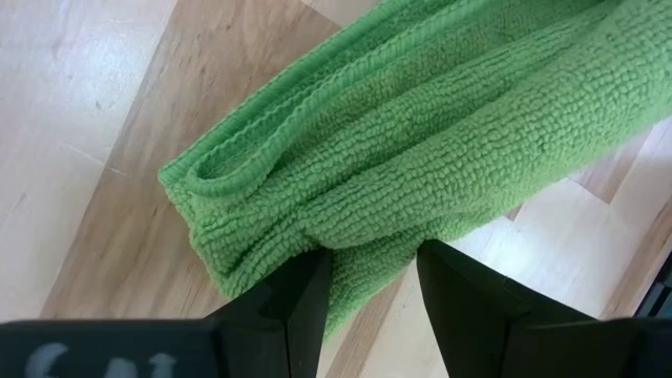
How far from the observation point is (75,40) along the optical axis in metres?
0.072

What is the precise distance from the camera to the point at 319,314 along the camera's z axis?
8.7 cm

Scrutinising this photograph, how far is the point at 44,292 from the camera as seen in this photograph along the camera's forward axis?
8.2cm

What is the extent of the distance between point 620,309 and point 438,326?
10.4cm

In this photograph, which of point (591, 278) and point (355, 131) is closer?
point (355, 131)

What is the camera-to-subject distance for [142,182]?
0.083m

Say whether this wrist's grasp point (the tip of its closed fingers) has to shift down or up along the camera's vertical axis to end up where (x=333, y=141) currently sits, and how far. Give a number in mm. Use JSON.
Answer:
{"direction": "up", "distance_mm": 32}

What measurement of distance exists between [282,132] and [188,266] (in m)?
0.043

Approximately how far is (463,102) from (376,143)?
27 mm

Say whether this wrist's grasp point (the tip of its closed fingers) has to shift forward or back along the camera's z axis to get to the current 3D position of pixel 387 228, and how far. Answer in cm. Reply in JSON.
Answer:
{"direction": "back", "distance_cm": 2.3}

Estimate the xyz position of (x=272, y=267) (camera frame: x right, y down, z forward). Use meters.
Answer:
(-0.017, 0.019, 0.086)

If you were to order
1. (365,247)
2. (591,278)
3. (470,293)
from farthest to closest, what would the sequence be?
(591,278), (365,247), (470,293)

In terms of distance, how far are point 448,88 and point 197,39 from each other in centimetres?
6.4

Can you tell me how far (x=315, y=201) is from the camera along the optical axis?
0.087 meters

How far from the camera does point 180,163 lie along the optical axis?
0.082 meters

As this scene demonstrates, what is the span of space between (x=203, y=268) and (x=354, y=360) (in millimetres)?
60

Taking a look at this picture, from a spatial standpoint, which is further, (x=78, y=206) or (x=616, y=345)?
(x=78, y=206)

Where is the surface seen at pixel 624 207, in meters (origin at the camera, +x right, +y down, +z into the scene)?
(0.107, 0.005, 0.127)

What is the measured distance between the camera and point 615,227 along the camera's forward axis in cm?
12.8

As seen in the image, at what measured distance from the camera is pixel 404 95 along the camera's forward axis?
0.297 feet

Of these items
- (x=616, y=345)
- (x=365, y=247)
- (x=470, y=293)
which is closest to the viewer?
(x=616, y=345)

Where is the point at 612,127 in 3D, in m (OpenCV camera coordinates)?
(0.070, -0.017, 0.086)

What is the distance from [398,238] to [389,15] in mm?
60

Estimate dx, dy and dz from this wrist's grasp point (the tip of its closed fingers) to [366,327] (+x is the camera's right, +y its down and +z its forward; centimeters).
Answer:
(-0.1, 2.5, 0.2)

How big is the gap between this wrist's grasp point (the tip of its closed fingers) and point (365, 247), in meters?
0.017

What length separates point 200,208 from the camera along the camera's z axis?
0.082 meters

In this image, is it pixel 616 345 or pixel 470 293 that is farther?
pixel 470 293
